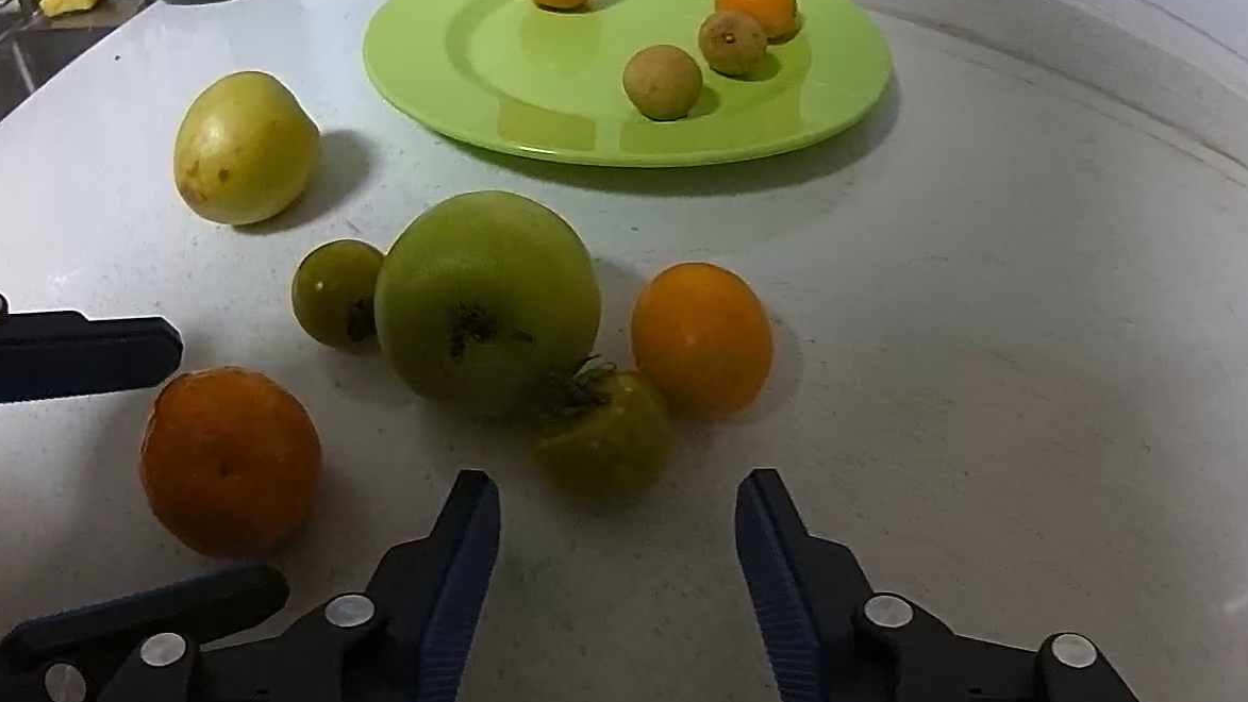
<question>If the green tomato at [604, 453] were pushed directly away from the orange fruit at [232, 458], would it move to the left or right in the image?</question>
<answer>right</answer>
<question>Would the orange fruit at [232, 458] sit on the left once the photo is rotated through 180 degrees?</question>
<answer>no</answer>
